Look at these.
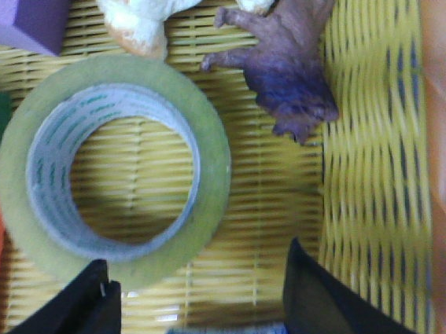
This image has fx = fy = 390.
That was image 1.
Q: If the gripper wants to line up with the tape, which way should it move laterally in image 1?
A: left
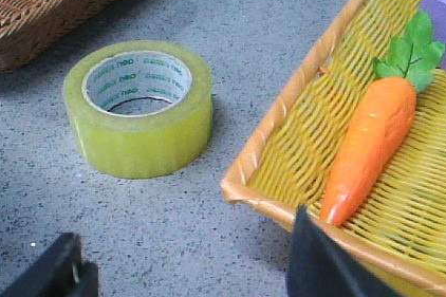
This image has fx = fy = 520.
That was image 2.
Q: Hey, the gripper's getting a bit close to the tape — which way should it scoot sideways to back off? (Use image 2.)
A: right
